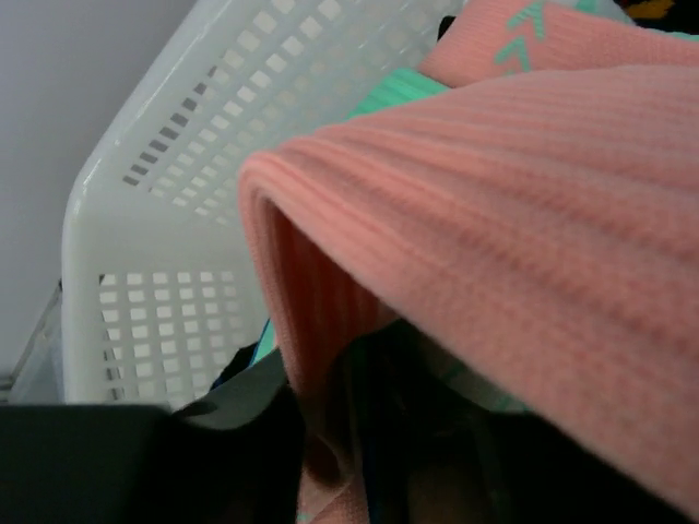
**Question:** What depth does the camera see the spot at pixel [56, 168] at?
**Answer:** The spot at pixel [56, 168] sits about 0.416 metres away.

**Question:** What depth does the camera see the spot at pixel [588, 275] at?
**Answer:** The spot at pixel [588, 275] sits about 0.062 metres away.

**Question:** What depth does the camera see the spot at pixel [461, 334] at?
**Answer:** The spot at pixel [461, 334] sits about 0.065 metres away.

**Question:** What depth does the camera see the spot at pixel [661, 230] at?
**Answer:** The spot at pixel [661, 230] sits about 0.063 metres away.

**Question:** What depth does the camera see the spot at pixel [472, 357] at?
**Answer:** The spot at pixel [472, 357] sits about 0.065 metres away.

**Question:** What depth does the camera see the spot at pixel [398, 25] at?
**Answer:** The spot at pixel [398, 25] sits about 0.162 metres away.

